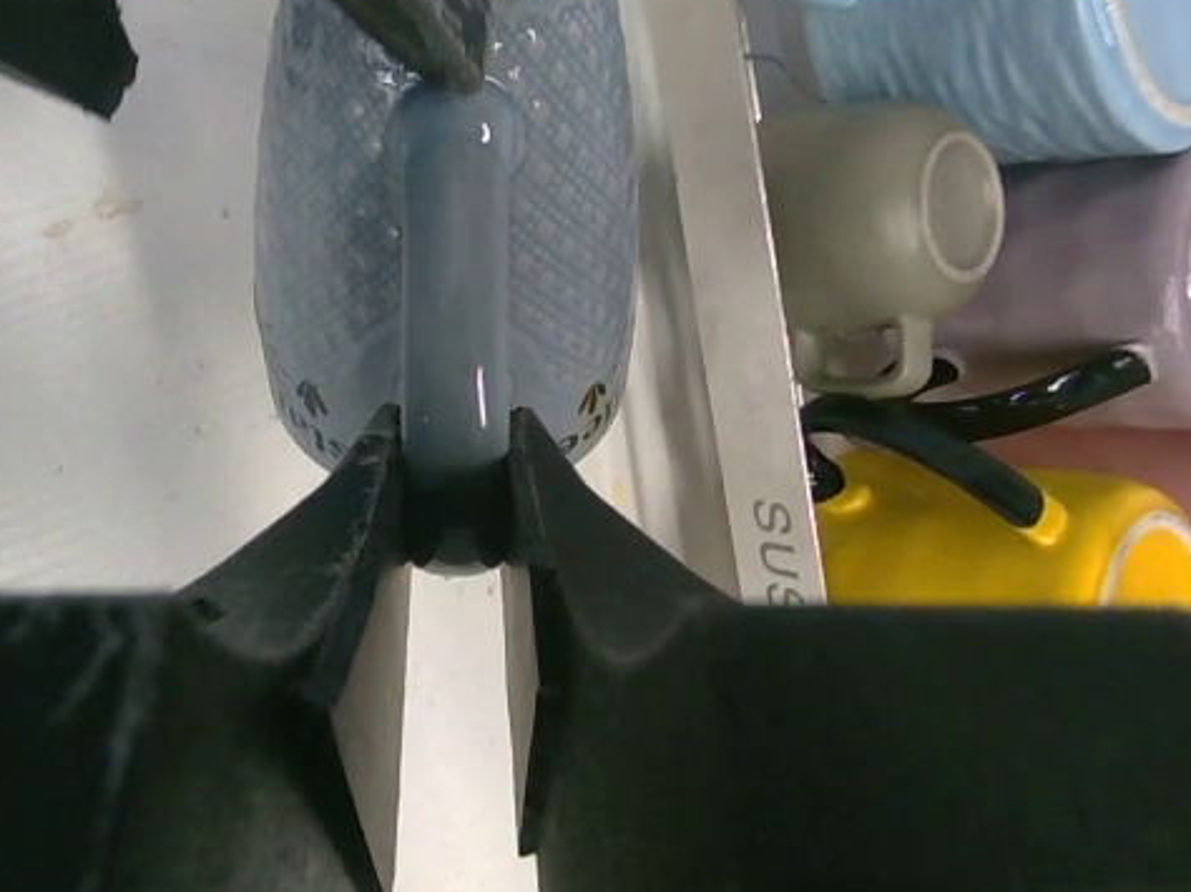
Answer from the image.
the small grey-beige mug near (880, 217) real width:
0.061 meters
which nearer the small grey-beige mug near (880, 217) vs the grey-blue mug near (320, 179):
the grey-blue mug
